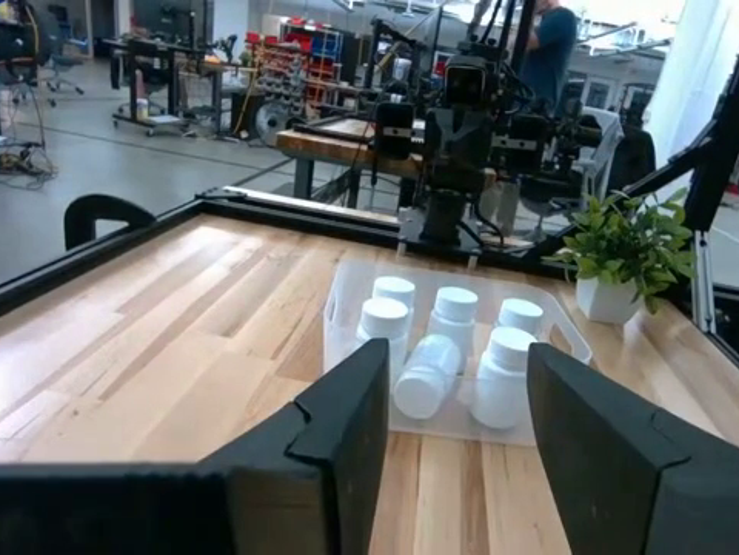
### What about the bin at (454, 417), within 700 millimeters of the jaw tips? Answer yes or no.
yes

